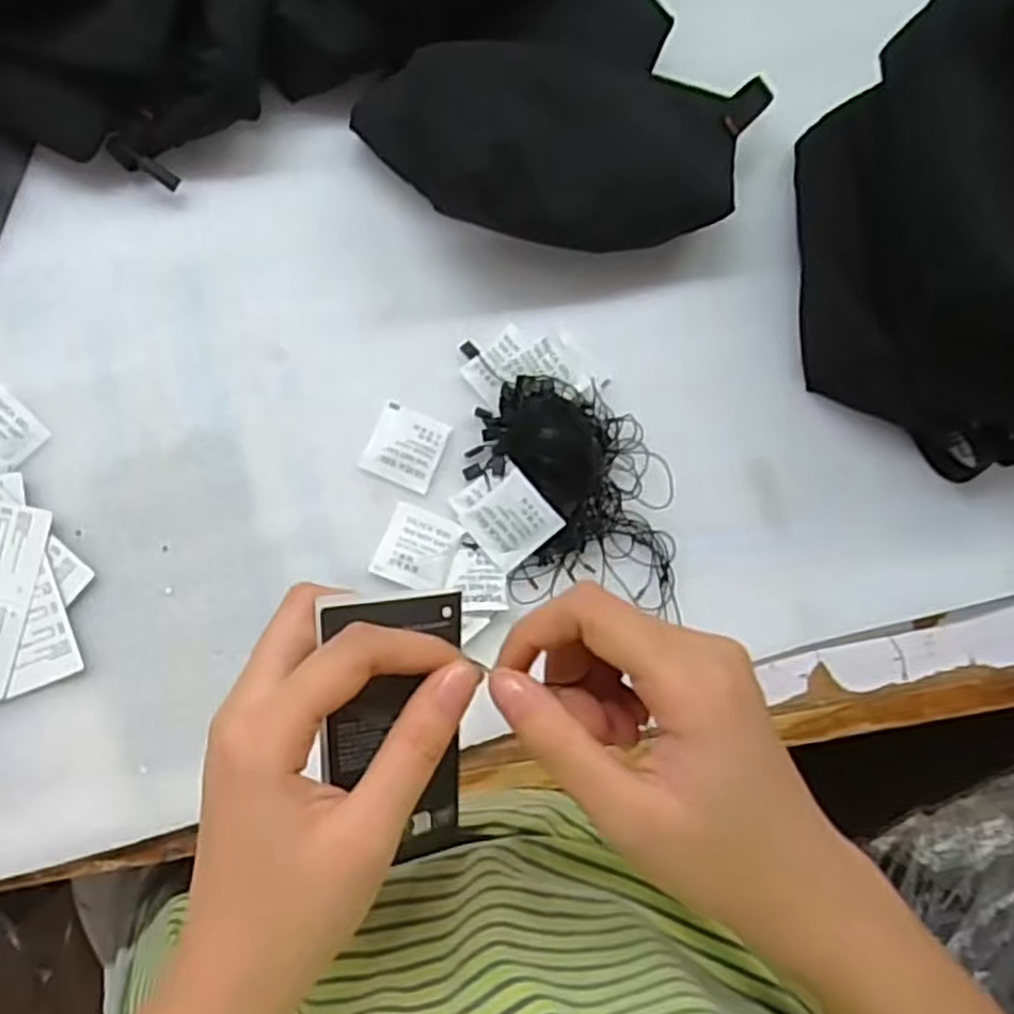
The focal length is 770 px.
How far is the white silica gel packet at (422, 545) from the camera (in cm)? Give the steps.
Edges: (436, 513), (403, 587)
Real span ~ 4.3 cm
Span in the image = sqrt((436 - 403)**2 + (587 - 513)**2) = 81 px
Distance = focal length * real span / span in the image = 770 * 4.3 / 81 = 40.9 cm
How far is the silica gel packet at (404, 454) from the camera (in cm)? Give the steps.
Edges: (421, 412), (390, 483)
Real span ~ 4.2 cm
Span in the image = sqrt((421 - 390)**2 + (483 - 412)**2) = 77 px
Distance = focal length * real span / span in the image = 770 * 4.2 / 77 = 42.0 cm
